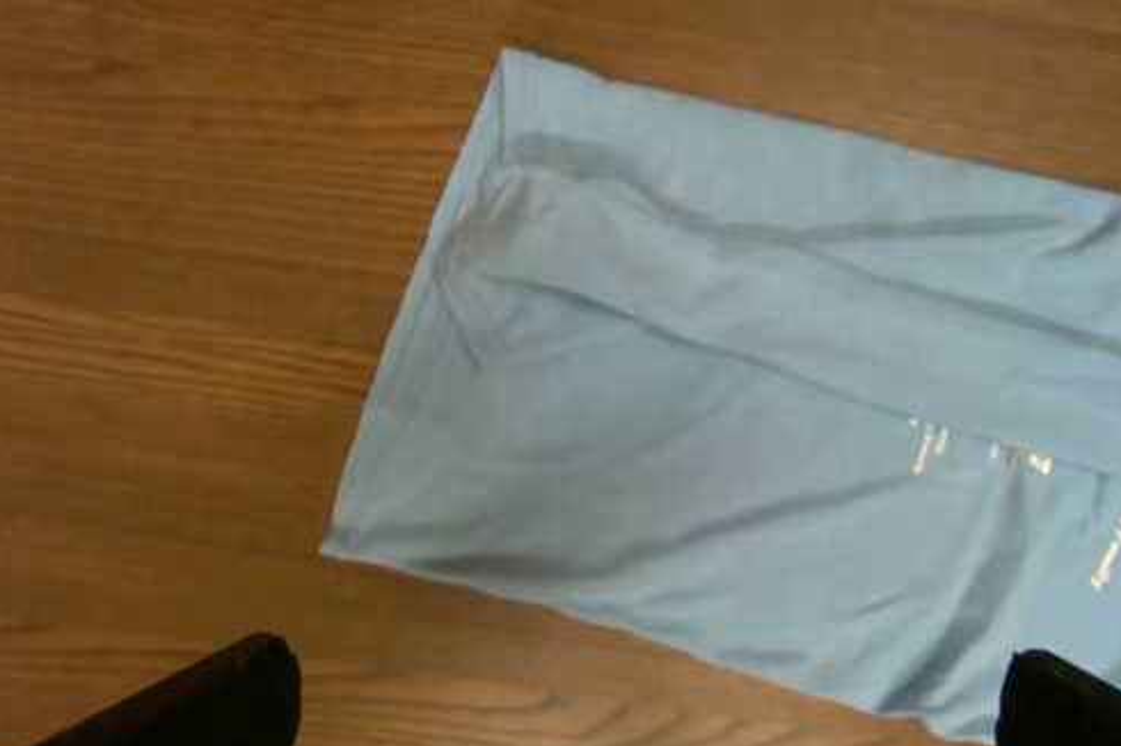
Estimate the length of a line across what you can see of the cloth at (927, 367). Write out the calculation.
Physical span: about 28.6 cm
Endpoints: (848, 704), (976, 165)
Span in the image = sqrt((976 - 848)^2 + (704 - 165)^2) = 554 px
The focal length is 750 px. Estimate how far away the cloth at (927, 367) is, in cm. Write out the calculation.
Depth = focal length * physical span / span in the image = 750 * 28.6 / 554 = 38.7 cm
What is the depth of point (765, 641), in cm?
38.9
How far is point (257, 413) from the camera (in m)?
0.372
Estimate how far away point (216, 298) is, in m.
0.368
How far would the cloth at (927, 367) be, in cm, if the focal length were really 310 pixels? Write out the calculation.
Depth = focal length * physical span / span in the image = 310 * 28.6 / 554 = 16.0 cm
